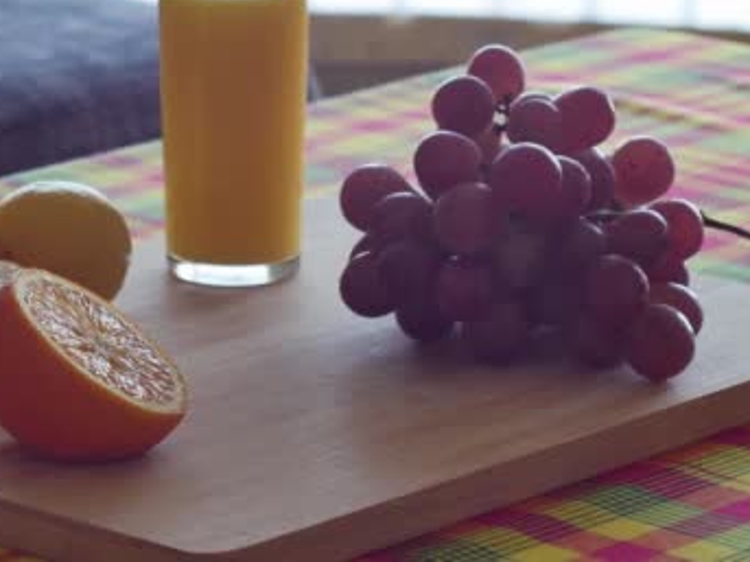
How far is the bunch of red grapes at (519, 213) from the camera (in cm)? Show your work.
Edges: (340, 213), (701, 213)
Real size ≈ 13.5 cm
Apparent size = 701 − 340 = 361 px
Focal length ≈ 2980 px
Distance from the camera = focal length × real size ÷ apparent size = 2980 × 13.5 ÷ 361 = 111.4 cm
